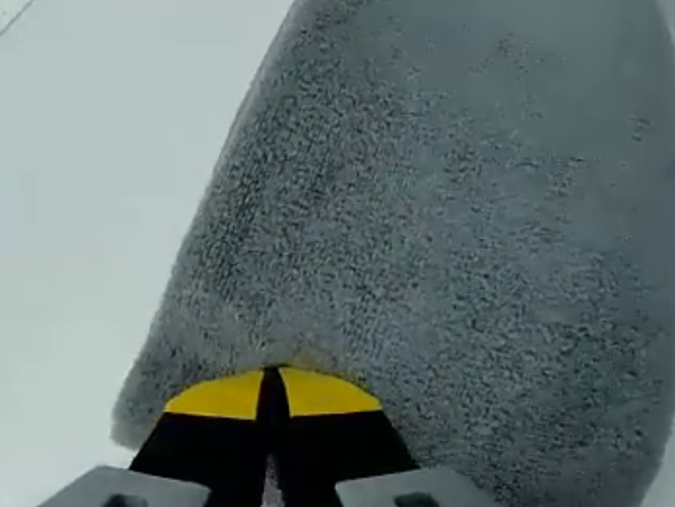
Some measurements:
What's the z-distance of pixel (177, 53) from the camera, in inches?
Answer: approximately 6.8 in
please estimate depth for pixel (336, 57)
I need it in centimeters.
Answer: approximately 14.5 cm
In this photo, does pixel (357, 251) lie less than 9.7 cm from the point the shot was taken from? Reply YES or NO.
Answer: NO
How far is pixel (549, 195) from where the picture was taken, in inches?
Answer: approximately 5.0 in
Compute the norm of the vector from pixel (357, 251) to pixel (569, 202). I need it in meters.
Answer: approximately 0.075 m
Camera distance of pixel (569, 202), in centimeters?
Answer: approximately 12.5 cm
